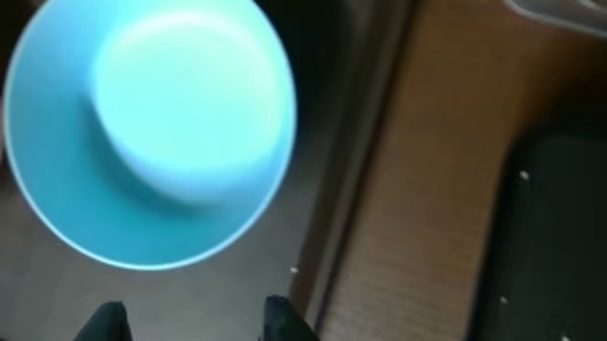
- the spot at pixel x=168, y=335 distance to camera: 12in
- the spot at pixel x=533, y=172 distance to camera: 11in
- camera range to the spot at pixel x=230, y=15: 10in
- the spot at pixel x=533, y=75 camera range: 11in
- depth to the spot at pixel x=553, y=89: 11in
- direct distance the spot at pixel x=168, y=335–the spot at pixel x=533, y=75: 7in
